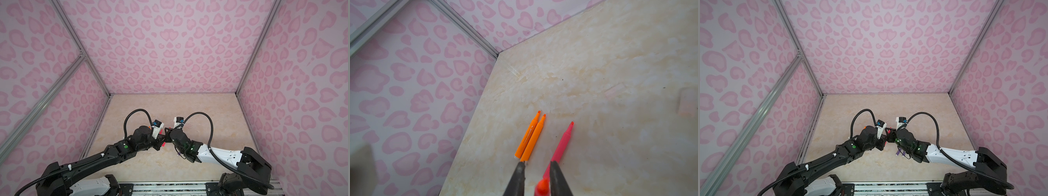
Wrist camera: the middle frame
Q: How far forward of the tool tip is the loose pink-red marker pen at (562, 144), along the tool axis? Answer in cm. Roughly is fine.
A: 13 cm
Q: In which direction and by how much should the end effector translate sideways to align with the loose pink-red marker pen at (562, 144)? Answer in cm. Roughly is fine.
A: 5 cm to the right
